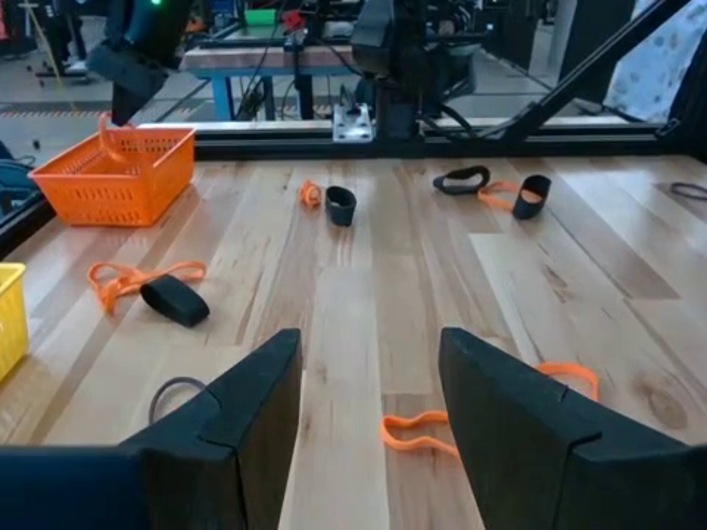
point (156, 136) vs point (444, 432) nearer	point (444, 432)
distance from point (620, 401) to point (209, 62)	161.2 cm
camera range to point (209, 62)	155.5 cm
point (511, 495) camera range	7.5 cm
